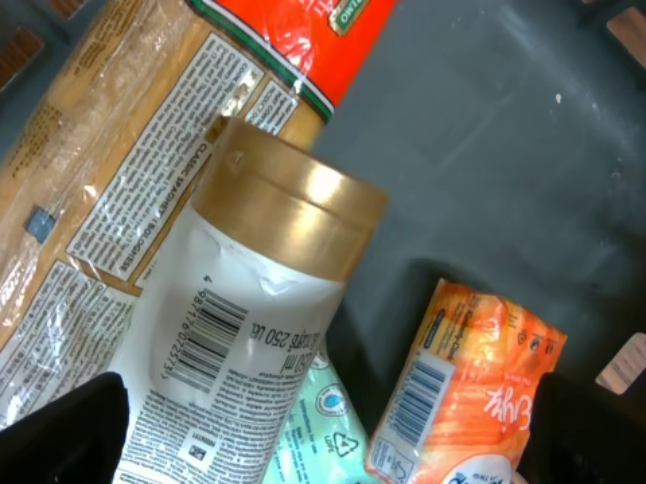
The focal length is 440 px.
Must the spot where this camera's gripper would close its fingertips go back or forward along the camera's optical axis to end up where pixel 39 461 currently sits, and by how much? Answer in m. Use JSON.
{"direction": "back", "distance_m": 0.028}

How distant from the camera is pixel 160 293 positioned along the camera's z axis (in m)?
0.117

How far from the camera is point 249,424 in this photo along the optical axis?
4.51 inches

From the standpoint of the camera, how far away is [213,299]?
10.8 cm

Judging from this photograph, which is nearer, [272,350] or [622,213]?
[272,350]

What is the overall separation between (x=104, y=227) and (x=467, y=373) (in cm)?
12.0

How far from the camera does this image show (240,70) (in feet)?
0.414

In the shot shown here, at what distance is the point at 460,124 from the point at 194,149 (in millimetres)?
110

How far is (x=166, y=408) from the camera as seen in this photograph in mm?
113

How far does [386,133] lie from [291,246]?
0.298 feet

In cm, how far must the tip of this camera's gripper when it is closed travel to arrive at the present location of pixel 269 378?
2.2

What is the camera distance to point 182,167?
127 mm

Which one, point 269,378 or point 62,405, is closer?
point 62,405

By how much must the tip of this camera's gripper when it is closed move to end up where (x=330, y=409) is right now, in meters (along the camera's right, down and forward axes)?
(0.003, 0.023, 0.055)

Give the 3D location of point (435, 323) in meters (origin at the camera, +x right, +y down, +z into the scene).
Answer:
(0.038, 0.028, 0.149)

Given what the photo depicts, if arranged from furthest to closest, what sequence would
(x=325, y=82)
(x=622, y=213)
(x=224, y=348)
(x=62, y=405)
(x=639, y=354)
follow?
(x=622, y=213)
(x=639, y=354)
(x=325, y=82)
(x=224, y=348)
(x=62, y=405)

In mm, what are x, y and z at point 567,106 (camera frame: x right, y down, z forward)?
(102, -57, 182)

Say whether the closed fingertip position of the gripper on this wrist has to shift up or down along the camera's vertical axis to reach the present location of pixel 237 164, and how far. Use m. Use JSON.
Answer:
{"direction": "up", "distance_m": 0.053}

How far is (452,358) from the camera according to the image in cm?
14.2

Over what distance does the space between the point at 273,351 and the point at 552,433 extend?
0.064 meters

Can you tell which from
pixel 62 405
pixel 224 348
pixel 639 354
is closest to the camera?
pixel 62 405

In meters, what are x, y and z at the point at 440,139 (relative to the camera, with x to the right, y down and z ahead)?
(0.048, -0.042, 0.179)

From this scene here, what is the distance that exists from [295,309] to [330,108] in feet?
0.234

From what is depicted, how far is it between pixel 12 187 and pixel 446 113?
0.509 ft

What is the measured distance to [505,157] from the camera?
18.2 cm

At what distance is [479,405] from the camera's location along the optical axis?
14.2 centimetres
